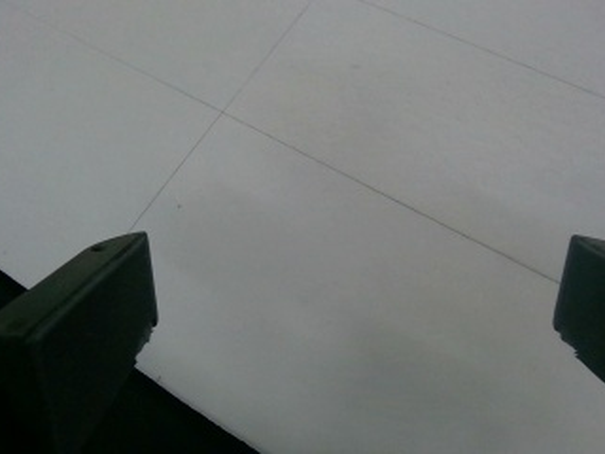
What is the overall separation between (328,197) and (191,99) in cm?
8.4

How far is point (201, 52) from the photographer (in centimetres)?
20.9

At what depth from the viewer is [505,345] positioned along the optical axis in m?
0.151

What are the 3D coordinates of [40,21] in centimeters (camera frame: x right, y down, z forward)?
(-14.1, -11.0, 22.4)

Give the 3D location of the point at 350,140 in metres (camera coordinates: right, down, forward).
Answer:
(0.022, -0.039, 0.185)

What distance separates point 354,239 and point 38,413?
0.126 m

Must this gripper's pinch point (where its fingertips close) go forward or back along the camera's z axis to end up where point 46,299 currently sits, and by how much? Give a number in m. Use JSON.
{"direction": "back", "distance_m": 0.044}

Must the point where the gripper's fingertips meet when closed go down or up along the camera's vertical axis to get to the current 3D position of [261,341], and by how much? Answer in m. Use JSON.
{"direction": "down", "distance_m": 0.037}

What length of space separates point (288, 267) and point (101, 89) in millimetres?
132

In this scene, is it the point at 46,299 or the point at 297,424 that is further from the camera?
the point at 297,424

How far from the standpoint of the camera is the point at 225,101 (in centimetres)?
19.8

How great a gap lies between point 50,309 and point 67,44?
0.204 m

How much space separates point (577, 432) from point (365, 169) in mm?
125

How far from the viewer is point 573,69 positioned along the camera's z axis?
0.622 ft

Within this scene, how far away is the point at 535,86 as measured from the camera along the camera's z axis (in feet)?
0.617

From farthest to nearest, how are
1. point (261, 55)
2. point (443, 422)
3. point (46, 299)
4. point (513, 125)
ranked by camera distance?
point (261, 55) → point (513, 125) → point (443, 422) → point (46, 299)

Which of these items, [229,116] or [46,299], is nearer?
[46,299]

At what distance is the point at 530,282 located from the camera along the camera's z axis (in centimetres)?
15.8

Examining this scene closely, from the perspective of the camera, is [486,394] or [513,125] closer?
[486,394]

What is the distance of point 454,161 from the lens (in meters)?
0.178

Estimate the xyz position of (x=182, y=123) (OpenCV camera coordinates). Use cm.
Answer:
(-5.6, -4.9, 19.5)

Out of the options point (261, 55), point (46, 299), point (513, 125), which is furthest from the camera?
point (261, 55)

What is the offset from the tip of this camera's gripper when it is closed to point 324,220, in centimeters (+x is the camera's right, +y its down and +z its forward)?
(-0.3, -0.9, 6.1)

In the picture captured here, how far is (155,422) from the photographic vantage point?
151mm

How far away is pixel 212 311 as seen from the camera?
0.537 feet

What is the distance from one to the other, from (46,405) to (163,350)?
10.2 centimetres

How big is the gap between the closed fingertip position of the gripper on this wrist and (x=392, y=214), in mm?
66
